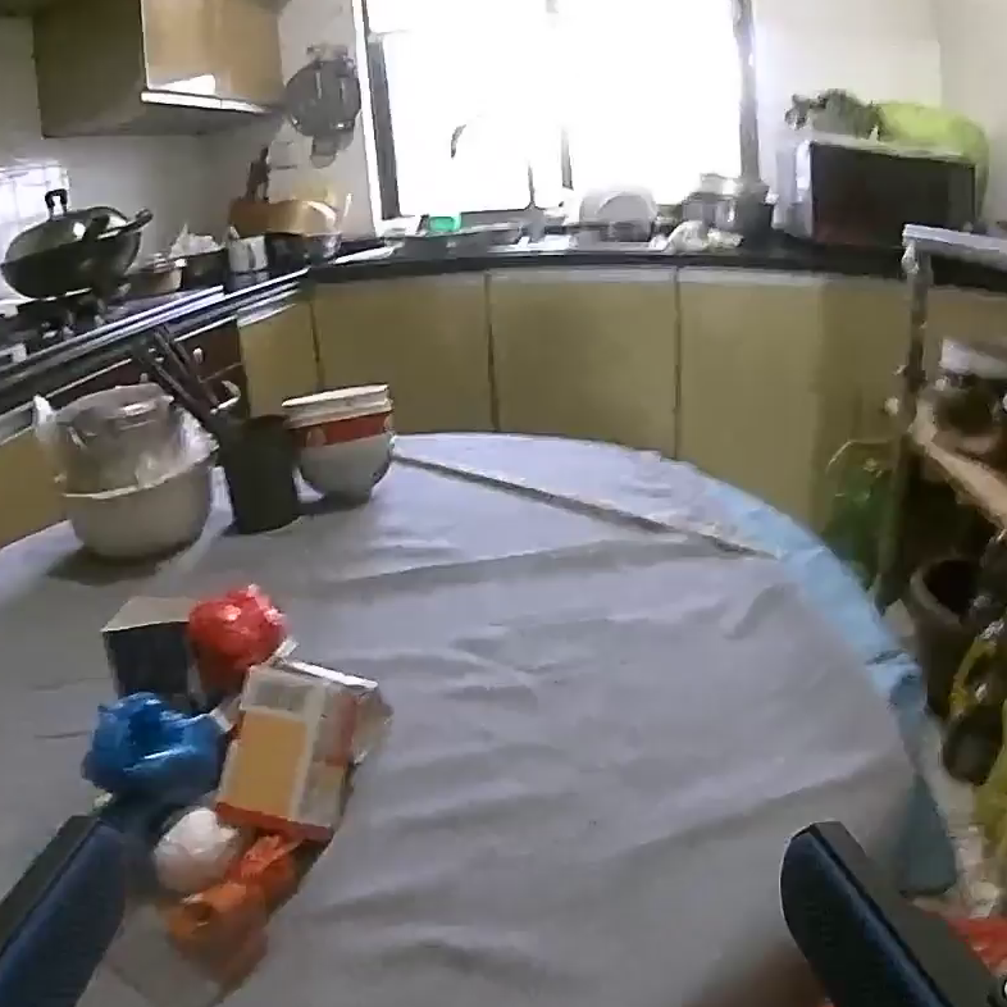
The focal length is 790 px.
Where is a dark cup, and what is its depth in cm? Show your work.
Position in the image: (260, 449)
Opposite edges: (254, 417), (266, 530)
Size in pixels = sqrt((266 - 254)^2 + (530 - 417)^2) = 114 px
True size: about 11.8 cm
Depth = focal length * true size / size in pixels = 790 * 11.8 / 114 = 81.8 cm
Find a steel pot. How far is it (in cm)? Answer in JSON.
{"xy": [76, 253], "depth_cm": 126.0}
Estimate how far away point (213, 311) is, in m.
1.477
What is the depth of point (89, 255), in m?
1.285
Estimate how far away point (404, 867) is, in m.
0.383
